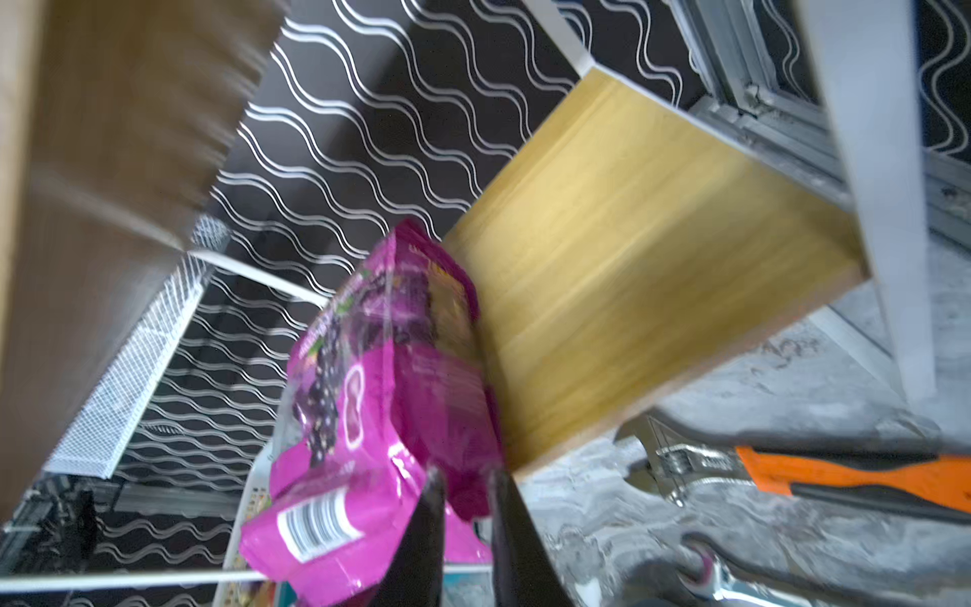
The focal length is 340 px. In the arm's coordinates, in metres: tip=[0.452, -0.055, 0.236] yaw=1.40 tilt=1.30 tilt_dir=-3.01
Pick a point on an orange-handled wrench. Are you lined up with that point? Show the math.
Orange-handled wrench: pixel (841, 473)
Spot straight below the gripper: (724, 545)
Gap right in the picture: about 0.071 m
Gap up in the picture: about 0.023 m
Picture right, in the arm's axes = (cos(yaw), sin(yaw)) = (cos(1.40), sin(1.40)) = (0.170, 0.985)
Picture up, in the arm's axes = (-sin(yaw), cos(yaw)) = (-0.985, 0.170)
Move = gap right * picture right + gap up * picture up = 0.071 * (0.170, 0.985) + 0.023 * (-0.985, 0.170) = (-0.011, 0.074) m
Goal = tip + move = (0.452, -0.055) + (-0.011, 0.074) = (0.441, 0.019) m
Length of the move = sqrt((-0.011)^2 + 0.074^2) = 0.075 m
Lined up (within 0.02 m)? 0.075 >= 0.02, so no
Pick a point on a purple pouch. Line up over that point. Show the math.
Purple pouch: pixel (383, 393)
Spot straight below the gripper: (724, 545)
Gap right in the picture: about -0.044 m
Gap up in the picture: about 0.040 m
Picture right, in the arm's axes = (cos(yaw), sin(yaw)) = (cos(1.40), sin(1.40)) = (0.170, 0.985)
Picture up, in the arm's axes = (-sin(yaw), cos(yaw)) = (-0.985, 0.170)
Move = gap right * picture right + gap up * picture up = -0.044 * (0.170, 0.985) + 0.040 * (-0.985, 0.170) = (-0.047, -0.037) m
Goal = tip + move = (0.452, -0.055) + (-0.047, -0.037) = (0.405, -0.092) m
Length of the move = sqrt((-0.047)^2 + (-0.037)^2) = 0.060 m
Lined up to begin with (within 0.02 m)? 0.060 >= 0.02, so no
